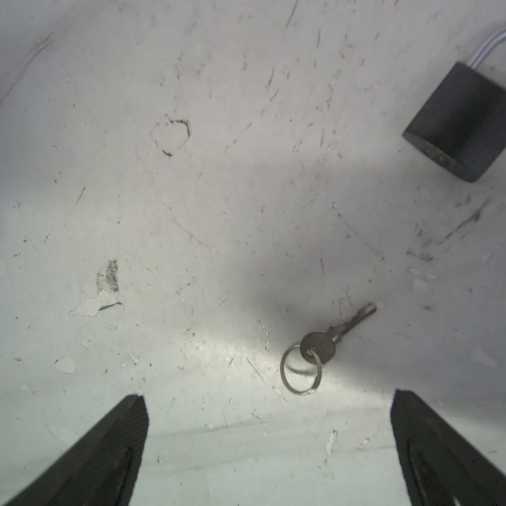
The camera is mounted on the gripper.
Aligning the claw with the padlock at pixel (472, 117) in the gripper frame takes 3 inches right and 3 inches up.
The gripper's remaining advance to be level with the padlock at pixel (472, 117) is 2 inches.
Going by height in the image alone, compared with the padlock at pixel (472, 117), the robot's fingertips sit lower.
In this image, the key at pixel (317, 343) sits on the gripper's right.
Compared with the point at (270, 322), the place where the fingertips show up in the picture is lower.
